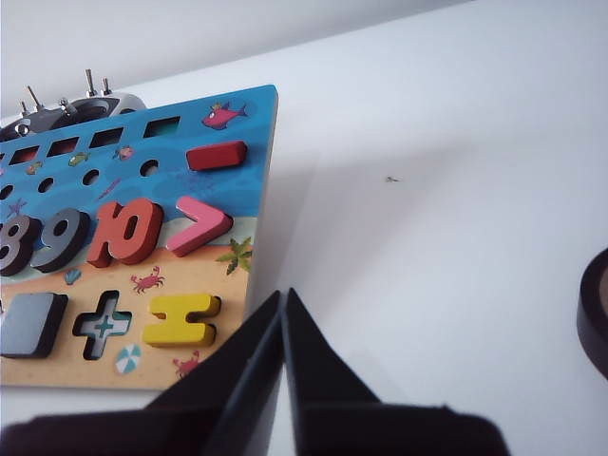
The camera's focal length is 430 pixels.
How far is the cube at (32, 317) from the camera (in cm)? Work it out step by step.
Physical size ≈ 3.5 cm
Endpoints: (20, 357), (40, 294)
Apparent size = √((40 - 20)² + (357 - 294)²) = 66 px
Distance = focal length · physical size / apparent size = 430 · 3.5 / 66 = 22.8 cm
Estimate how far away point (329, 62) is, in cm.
46.2
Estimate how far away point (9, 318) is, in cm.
24.2
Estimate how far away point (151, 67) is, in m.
0.59
